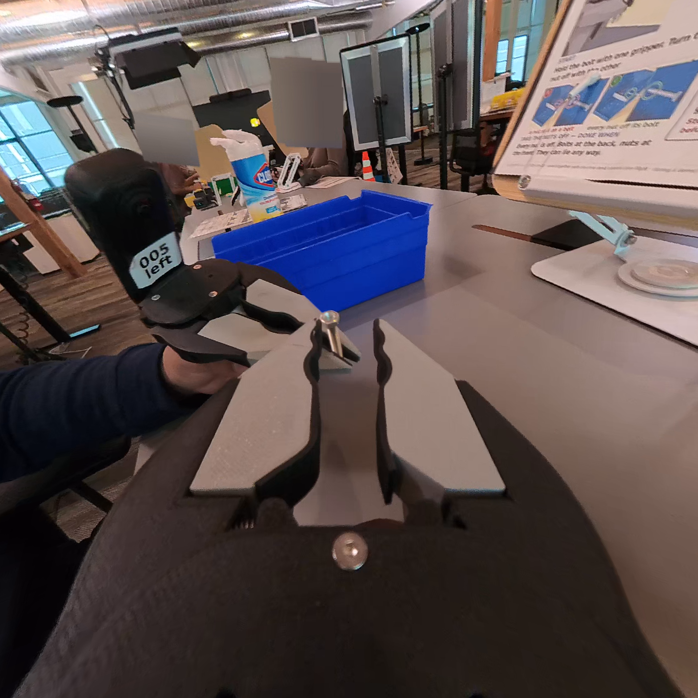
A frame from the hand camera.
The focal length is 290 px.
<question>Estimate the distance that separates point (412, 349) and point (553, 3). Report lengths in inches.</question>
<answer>327.0in.</answer>
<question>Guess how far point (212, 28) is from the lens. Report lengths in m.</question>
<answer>4.929m.</answer>
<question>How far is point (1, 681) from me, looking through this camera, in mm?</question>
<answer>207mm.</answer>
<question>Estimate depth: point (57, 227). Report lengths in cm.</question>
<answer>424.9cm.</answer>
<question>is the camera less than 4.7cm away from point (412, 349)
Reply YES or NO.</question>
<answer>NO.</answer>
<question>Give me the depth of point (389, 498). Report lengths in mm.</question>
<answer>190mm.</answer>
